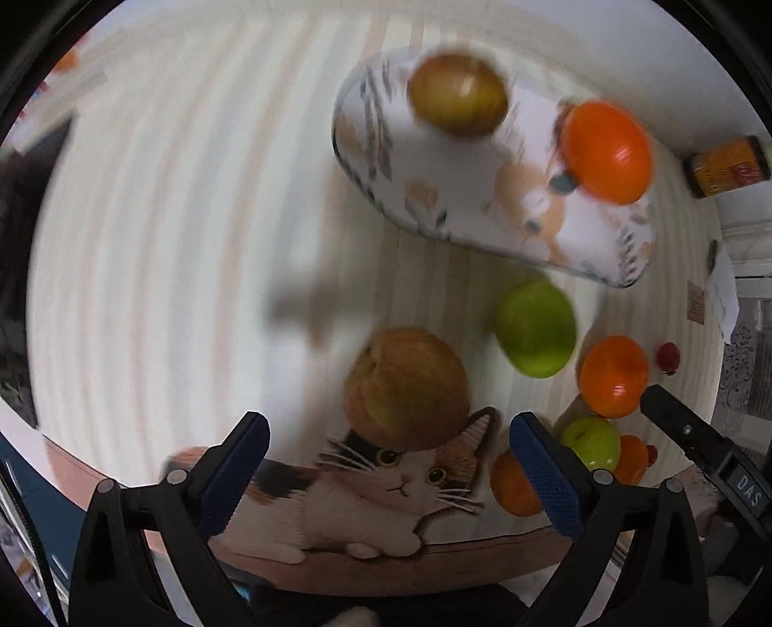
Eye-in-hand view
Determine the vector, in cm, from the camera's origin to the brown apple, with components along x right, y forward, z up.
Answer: (0.8, 12.9, -2.6)
